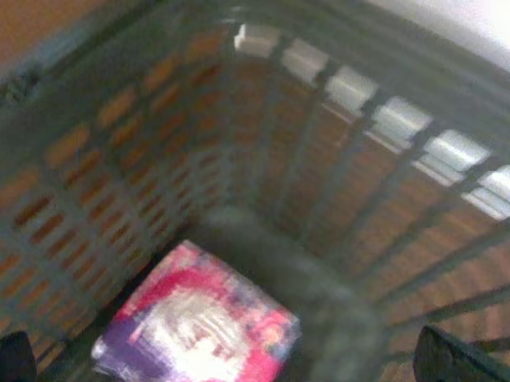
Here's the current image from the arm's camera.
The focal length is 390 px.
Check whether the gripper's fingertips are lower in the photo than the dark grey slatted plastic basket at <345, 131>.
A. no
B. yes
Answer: B. yes
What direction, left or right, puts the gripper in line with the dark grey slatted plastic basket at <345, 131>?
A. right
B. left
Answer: A. right
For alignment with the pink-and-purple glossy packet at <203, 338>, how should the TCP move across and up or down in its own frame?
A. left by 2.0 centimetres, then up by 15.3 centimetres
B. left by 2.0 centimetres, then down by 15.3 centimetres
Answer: B. left by 2.0 centimetres, then down by 15.3 centimetres
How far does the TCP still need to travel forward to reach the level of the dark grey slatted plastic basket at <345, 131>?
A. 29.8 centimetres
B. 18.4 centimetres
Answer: B. 18.4 centimetres
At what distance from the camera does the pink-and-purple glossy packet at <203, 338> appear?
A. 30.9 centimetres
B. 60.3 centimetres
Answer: A. 30.9 centimetres
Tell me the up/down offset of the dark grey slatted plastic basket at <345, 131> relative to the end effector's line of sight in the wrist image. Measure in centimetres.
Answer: Up by 1.0 centimetres.
